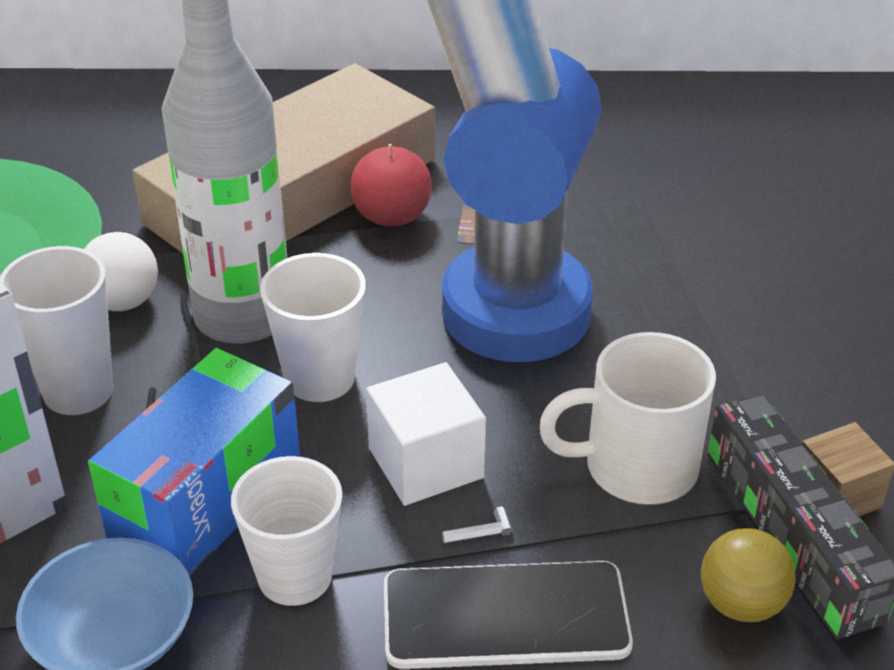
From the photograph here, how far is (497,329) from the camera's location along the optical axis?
102.5cm

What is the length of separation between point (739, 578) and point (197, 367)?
0.373 meters

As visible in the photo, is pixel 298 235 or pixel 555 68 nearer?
pixel 555 68

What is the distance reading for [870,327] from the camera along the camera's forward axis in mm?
1081

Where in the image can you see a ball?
[125, 269]

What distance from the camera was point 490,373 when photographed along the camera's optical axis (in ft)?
3.402

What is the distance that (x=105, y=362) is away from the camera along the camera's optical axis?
0.990 metres

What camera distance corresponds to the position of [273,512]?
885mm

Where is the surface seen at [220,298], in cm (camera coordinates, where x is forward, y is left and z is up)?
(103.4, 16.7, 2.7)

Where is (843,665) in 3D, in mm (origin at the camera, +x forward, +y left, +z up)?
(846, -240, -199)

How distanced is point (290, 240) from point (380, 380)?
0.188 m

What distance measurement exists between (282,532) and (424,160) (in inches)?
17.72

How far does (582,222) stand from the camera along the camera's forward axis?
3.868 ft

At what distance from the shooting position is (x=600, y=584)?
0.881 metres

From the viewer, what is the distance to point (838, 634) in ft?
2.799

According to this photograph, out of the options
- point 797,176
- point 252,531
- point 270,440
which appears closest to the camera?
point 252,531

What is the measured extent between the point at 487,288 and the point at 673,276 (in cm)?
17.4

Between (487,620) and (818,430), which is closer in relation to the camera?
(487,620)
